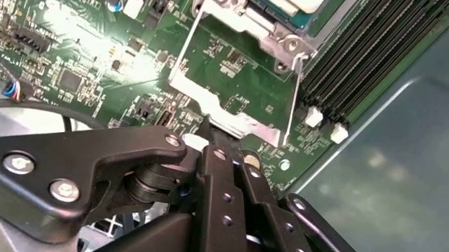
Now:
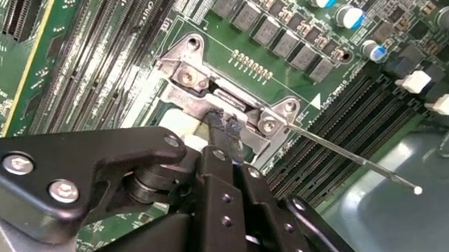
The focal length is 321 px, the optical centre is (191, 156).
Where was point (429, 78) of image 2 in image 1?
out of view
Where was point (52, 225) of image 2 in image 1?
on the gripper
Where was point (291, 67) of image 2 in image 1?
out of view
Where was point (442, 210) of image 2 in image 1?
out of view
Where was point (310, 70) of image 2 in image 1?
out of view
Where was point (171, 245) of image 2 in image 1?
on the gripper
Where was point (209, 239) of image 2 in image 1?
on the gripper
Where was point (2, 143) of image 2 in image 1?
on the gripper
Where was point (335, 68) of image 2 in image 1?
out of view
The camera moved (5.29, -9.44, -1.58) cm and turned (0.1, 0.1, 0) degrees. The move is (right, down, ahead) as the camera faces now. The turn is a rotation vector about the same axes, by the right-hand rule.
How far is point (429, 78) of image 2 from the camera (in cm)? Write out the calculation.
Match in image 1: out of view, so can't triangulate
Depth by eye ≈ 13.0 cm
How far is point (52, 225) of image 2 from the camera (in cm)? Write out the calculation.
Match in image 1: it moves with the camera, so can't triangulate
Depth by eye ≈ 6.5 cm
